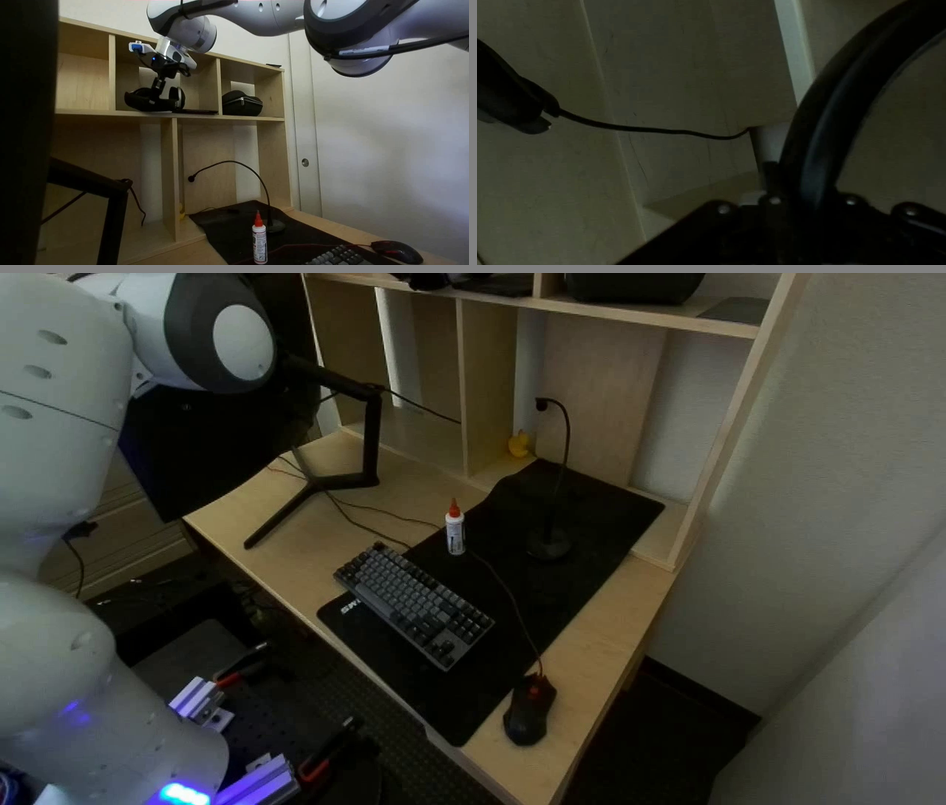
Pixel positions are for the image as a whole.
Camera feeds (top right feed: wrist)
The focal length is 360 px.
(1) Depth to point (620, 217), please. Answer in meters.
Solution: 0.617 m
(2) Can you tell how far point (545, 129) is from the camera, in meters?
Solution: 0.328 m
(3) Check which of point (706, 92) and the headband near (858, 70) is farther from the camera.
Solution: Point (706, 92)
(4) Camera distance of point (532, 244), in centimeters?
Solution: 56.0 cm
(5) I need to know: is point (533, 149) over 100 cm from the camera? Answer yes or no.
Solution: No
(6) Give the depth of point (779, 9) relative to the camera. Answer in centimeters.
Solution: 17.9 cm
